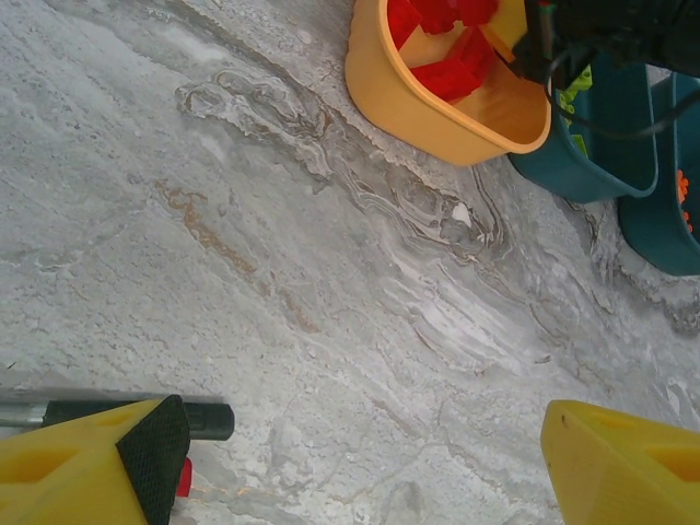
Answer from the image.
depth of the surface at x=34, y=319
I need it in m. 0.190 m or so.
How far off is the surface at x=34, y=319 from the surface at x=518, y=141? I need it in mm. About 330 mm.
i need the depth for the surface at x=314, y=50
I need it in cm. Its depth is about 30.3 cm.
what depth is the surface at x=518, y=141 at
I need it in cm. Roughly 33.3 cm from the viewpoint.
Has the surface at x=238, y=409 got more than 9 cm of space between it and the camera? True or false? True
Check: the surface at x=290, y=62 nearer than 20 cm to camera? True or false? False
